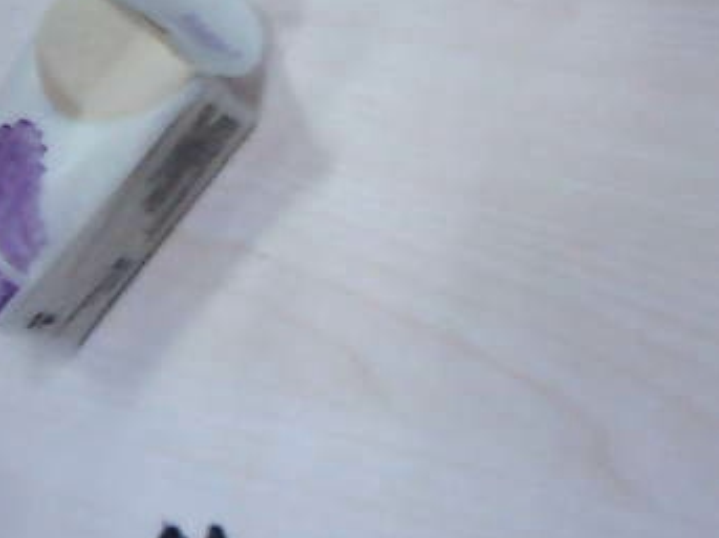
distance from camera to the cream-white folded tissue at (105, 51)? ~21.1 centimeters.
How far into the scene is point (699, 281), counting from the camera? ~17.3 centimeters.
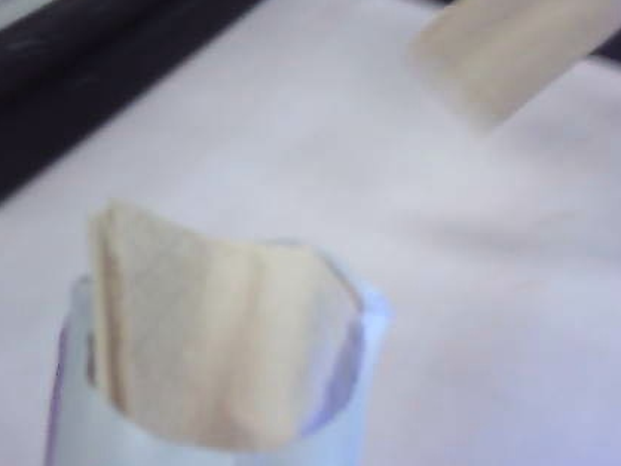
distance from camera to the tissue at (522, 30)? ~25.6 centimeters.
How far into the scene is point (562, 367), counting from the camera? ~26.1 centimeters.
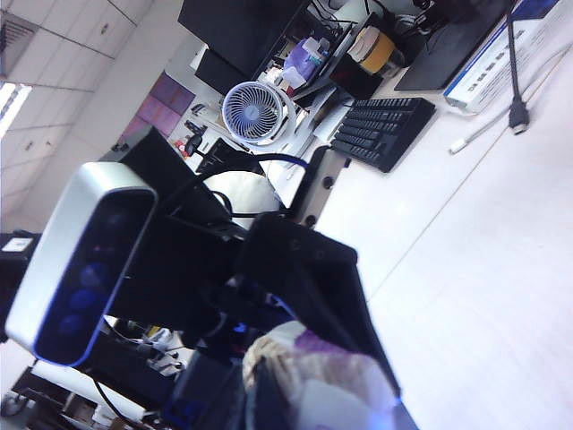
distance from camera to the tissue at (269, 350)? ~10.1 centimeters.
How far into the scene is point (209, 227), counting from the camera? ~24.3 centimeters.
